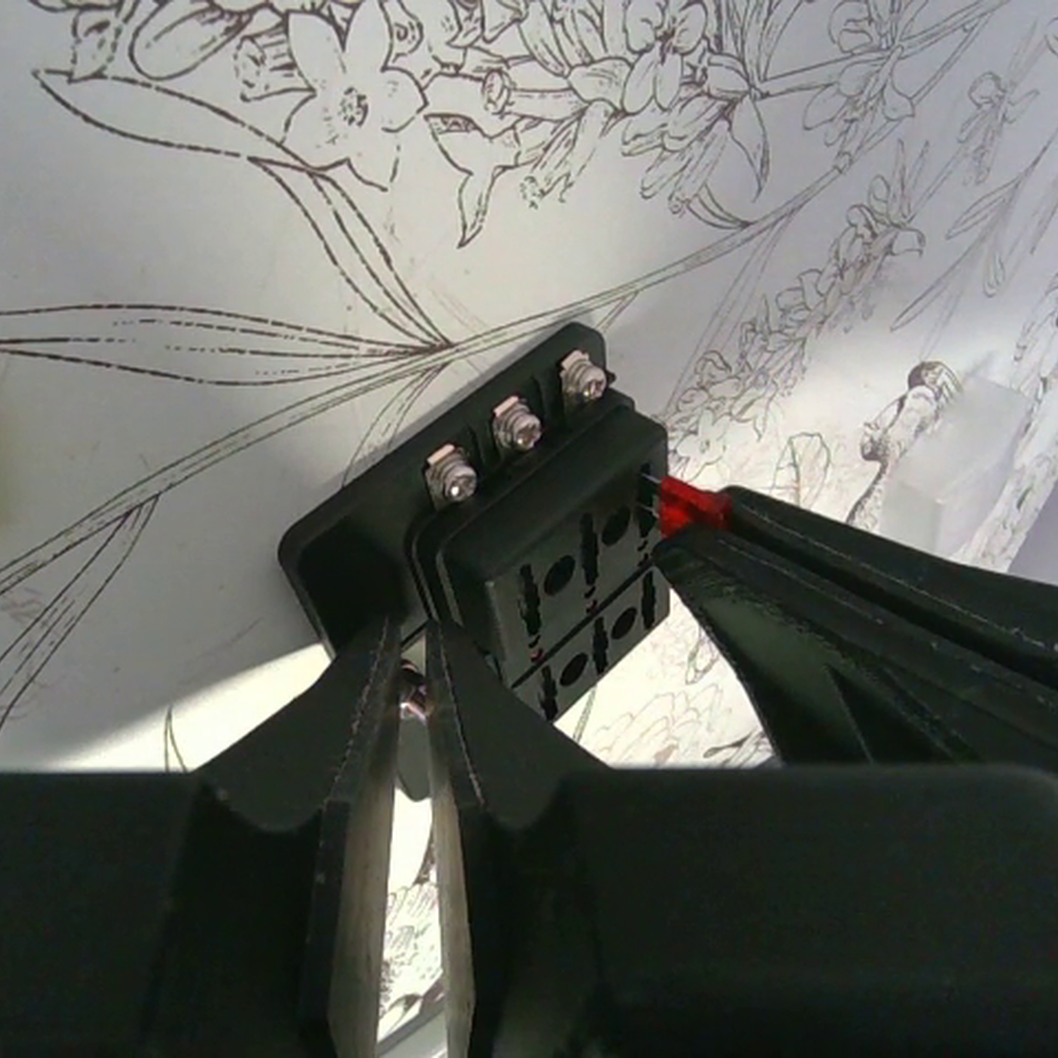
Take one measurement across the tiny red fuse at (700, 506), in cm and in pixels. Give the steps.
Real size ≈ 1.2 cm
Edge pixels: (660, 506), (728, 506)
Apparent size = 728 - 660 = 68 px
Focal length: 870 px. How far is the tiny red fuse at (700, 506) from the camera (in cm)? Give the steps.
Distance = focal length × real size / apparent size = 870 × 1.2 / 68 = 15.4 cm
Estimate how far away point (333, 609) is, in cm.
14.2
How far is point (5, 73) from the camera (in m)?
0.083
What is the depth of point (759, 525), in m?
0.145
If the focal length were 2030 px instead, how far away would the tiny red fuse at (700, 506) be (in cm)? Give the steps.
Distance = focal length × real size / apparent size = 2030 × 1.2 / 68 = 35.8 cm
